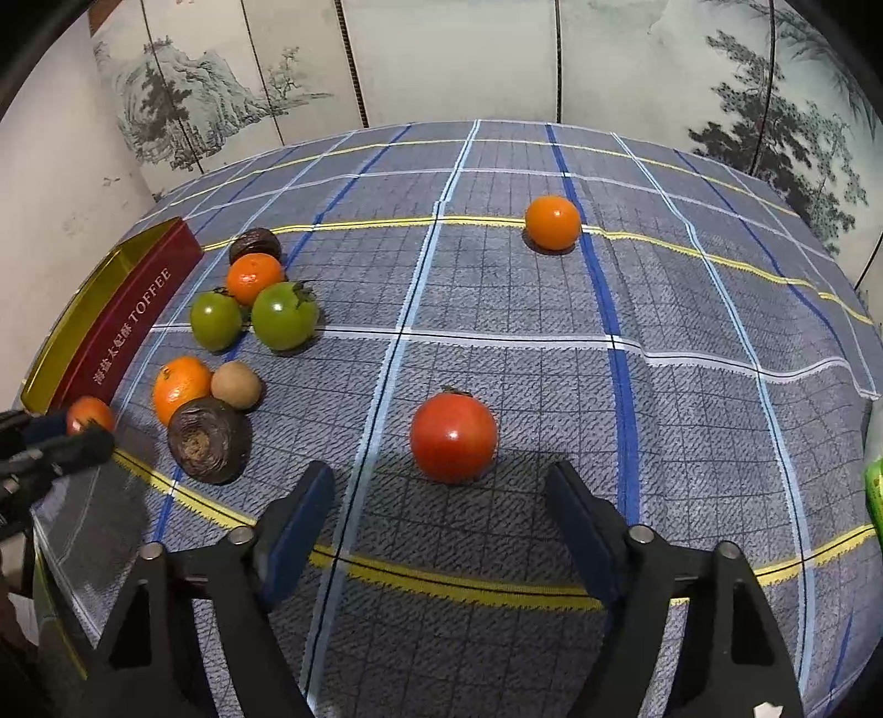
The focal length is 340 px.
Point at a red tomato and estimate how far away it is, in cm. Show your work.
Location: (452, 429)
Edges: (445, 483), (460, 393)
Size in pixels = √((460 − 445)² + (483 − 393)²) = 91 px
Physical size ≈ 3.1 cm
Depth = focal length × physical size ÷ size in pixels = 340 × 3.1 ÷ 91 = 11.6 cm
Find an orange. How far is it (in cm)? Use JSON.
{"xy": [185, 380], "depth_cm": 13.5}
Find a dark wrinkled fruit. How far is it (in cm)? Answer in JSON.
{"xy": [209, 437], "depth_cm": 12.2}
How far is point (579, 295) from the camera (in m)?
0.170
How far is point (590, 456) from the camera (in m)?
0.121
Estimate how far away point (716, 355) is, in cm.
13.7
